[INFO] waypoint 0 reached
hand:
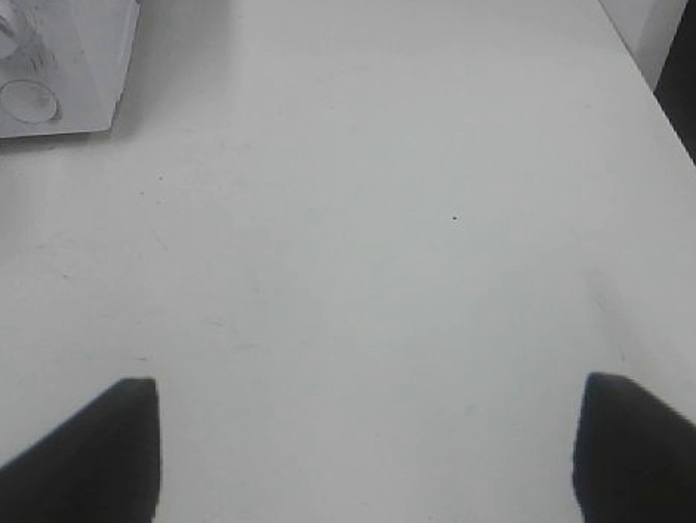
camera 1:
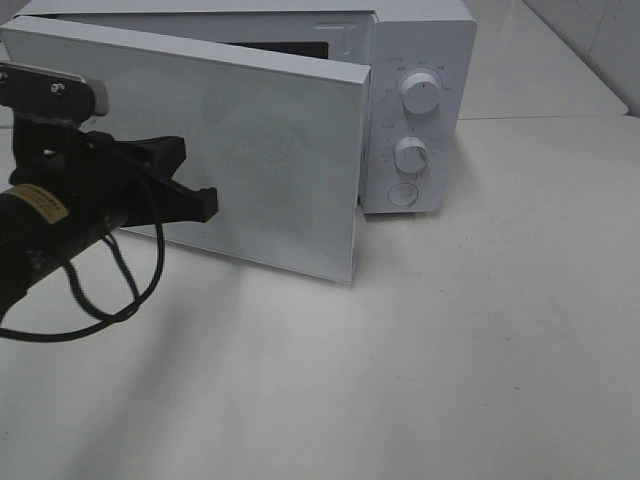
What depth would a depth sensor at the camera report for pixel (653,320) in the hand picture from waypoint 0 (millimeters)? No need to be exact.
418 millimeters
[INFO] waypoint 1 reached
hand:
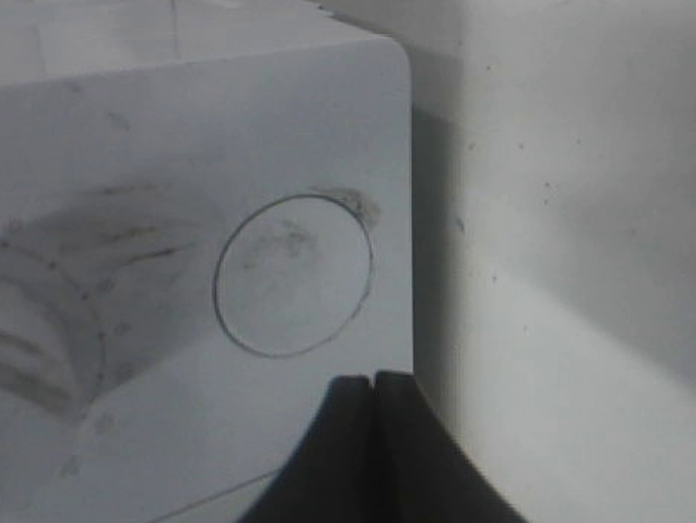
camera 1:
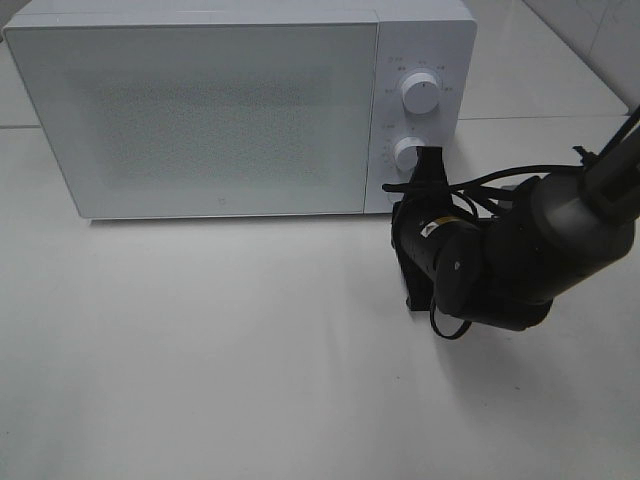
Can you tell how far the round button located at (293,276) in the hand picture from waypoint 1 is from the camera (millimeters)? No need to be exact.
153 millimeters
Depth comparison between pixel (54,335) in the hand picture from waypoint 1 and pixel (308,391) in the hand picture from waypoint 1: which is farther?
Pixel (308,391) in the hand picture from waypoint 1
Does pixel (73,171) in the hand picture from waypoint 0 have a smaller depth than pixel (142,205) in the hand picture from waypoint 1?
No
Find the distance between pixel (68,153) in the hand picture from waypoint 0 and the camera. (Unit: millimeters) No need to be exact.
526 millimeters
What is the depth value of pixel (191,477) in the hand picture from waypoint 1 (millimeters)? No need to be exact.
160 millimeters
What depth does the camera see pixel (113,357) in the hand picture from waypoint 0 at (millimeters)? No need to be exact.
416 millimeters
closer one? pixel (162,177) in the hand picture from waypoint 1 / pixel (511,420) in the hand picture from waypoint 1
Pixel (162,177) in the hand picture from waypoint 1
